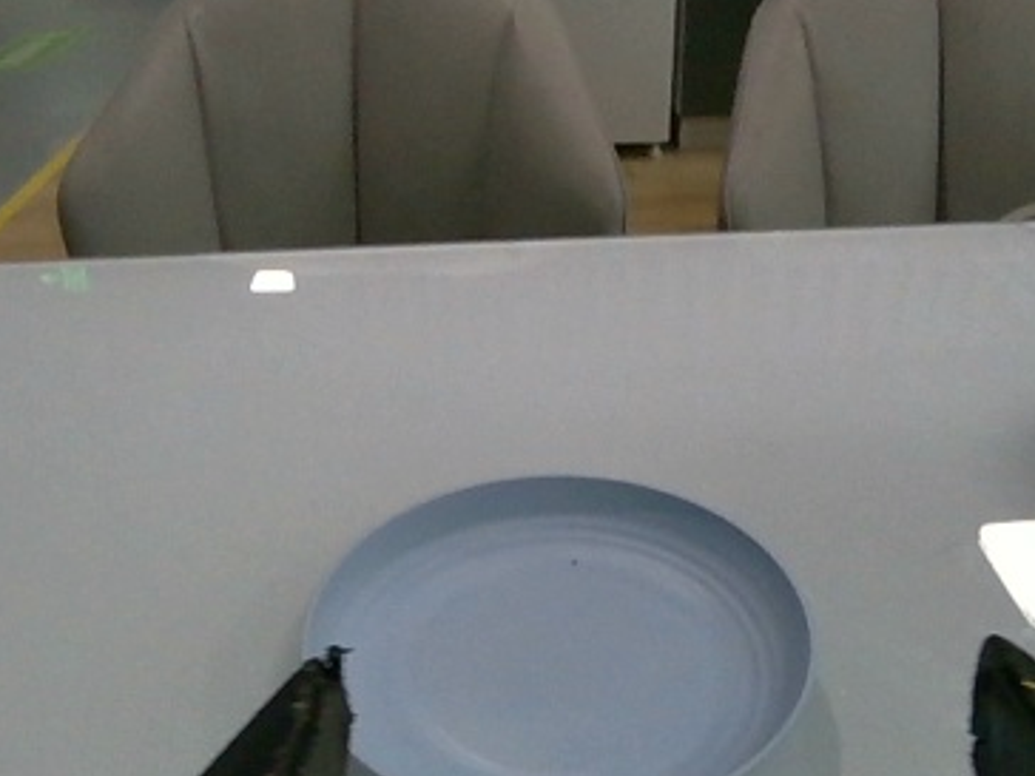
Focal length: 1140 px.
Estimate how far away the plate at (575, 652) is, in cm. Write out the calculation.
Physical span ≈ 18.2 cm
Edges: (348, 655), (811, 655)
Apparent span = 811 - 348 = 463 px
Depth = focal length · physical span / apparent span = 1140 · 18.2 / 463 = 44.8 cm
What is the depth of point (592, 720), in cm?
42.8
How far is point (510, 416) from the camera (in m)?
0.633
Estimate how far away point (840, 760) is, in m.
0.409
